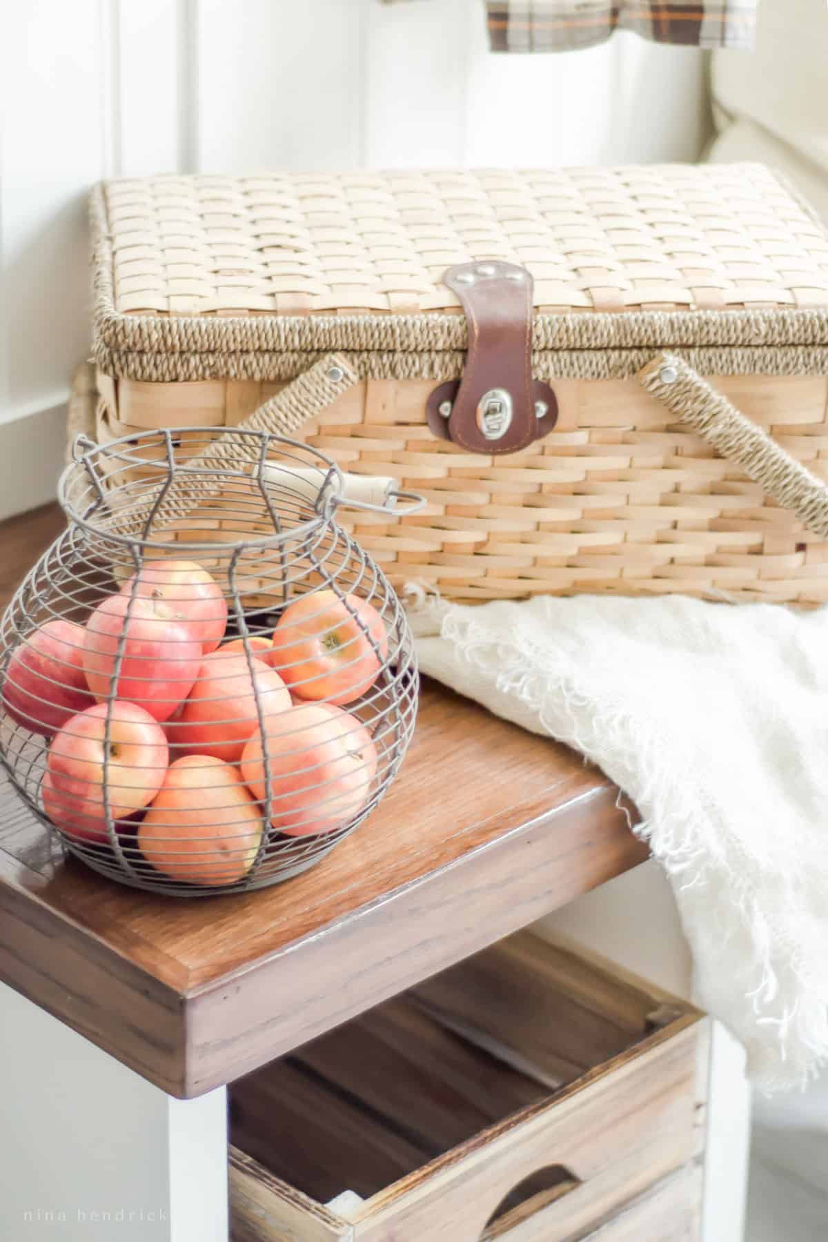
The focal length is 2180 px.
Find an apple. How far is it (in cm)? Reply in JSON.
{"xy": [101, 765], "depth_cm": 111.9}
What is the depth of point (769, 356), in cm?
139.1
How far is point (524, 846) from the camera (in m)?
1.268
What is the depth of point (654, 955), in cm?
149.3
